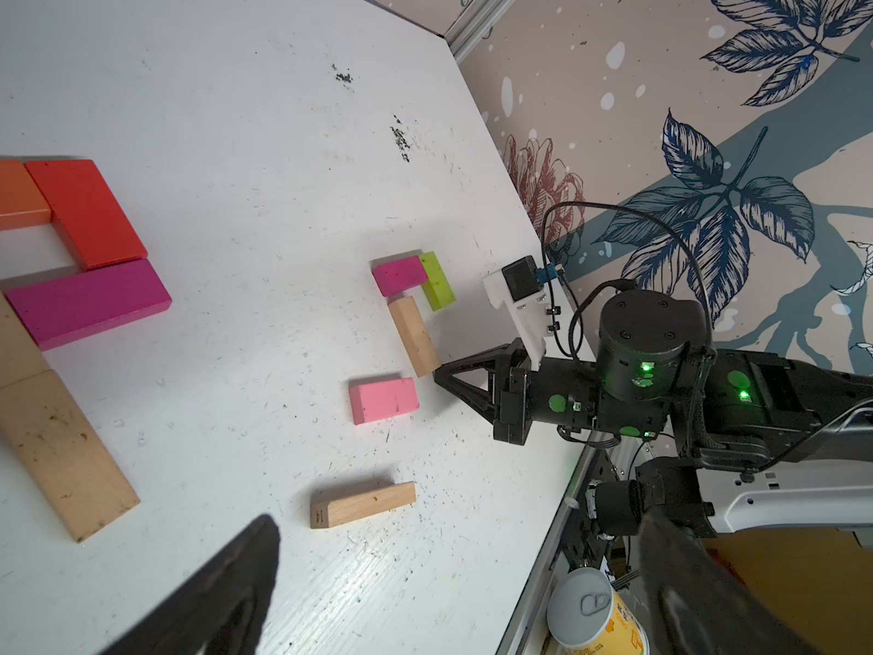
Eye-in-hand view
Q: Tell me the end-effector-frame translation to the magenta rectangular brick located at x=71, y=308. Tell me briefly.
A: Looks like 20.0cm left, 0.7cm up and 11.1cm forward.
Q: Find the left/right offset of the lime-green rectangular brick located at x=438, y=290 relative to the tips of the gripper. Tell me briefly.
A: For the lime-green rectangular brick located at x=438, y=290: 1.9cm left.
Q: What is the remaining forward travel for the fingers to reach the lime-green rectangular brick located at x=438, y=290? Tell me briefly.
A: 32.3cm from the fingertips.
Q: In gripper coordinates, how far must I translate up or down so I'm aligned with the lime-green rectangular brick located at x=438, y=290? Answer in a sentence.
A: The gripper's vertical error to the lime-green rectangular brick located at x=438, y=290, expressed in its own frame, is 7.1cm down.
